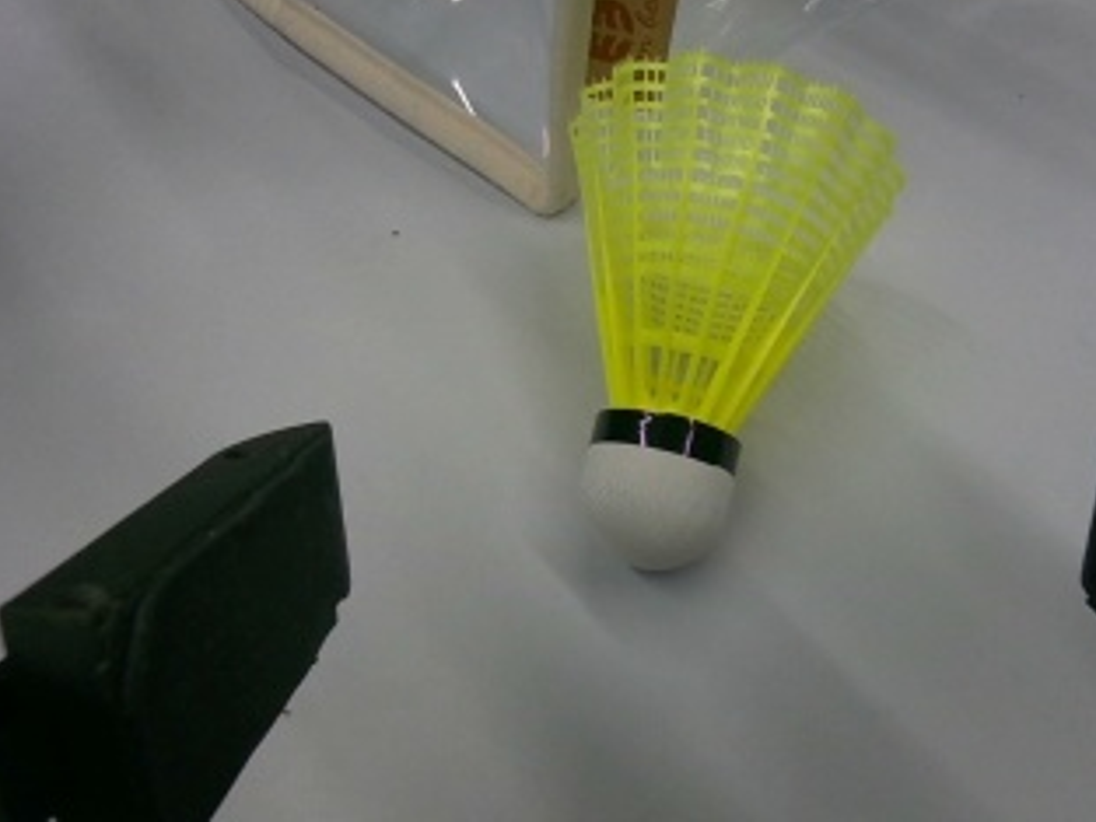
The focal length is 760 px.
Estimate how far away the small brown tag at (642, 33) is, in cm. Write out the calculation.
True span ≈ 1.6 cm
Opposite edges: (593, 33), (670, 33)
Span in pixels = 670 - 593 = 77 px
Depth = focal length × true span / span in pixels = 760 × 1.6 / 77 = 15.8 cm
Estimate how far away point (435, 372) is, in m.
0.162
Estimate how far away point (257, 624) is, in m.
0.068
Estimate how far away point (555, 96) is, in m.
0.164
